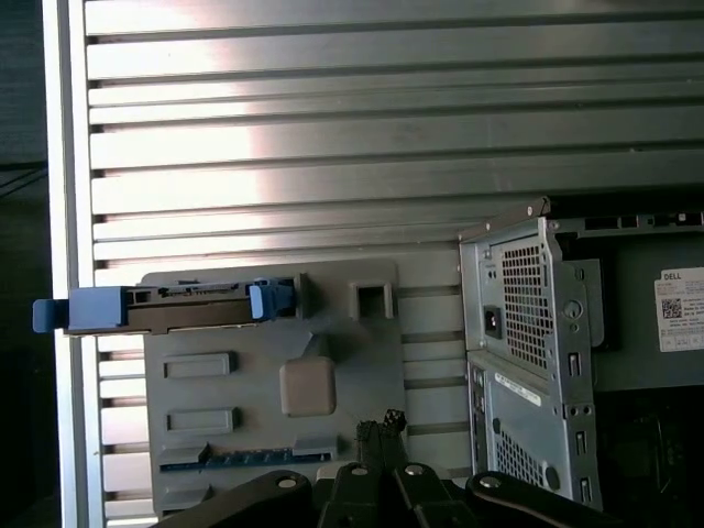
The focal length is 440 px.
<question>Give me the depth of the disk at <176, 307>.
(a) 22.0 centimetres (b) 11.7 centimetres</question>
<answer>a</answer>
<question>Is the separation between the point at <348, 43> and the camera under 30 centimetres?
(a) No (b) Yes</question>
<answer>a</answer>
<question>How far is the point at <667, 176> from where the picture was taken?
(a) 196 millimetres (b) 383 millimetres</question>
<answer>b</answer>
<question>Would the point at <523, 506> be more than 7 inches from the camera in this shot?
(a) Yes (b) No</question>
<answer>b</answer>
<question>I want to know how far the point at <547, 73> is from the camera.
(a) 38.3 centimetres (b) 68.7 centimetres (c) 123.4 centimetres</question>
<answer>a</answer>
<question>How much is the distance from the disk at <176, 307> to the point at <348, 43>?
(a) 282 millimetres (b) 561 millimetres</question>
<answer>a</answer>
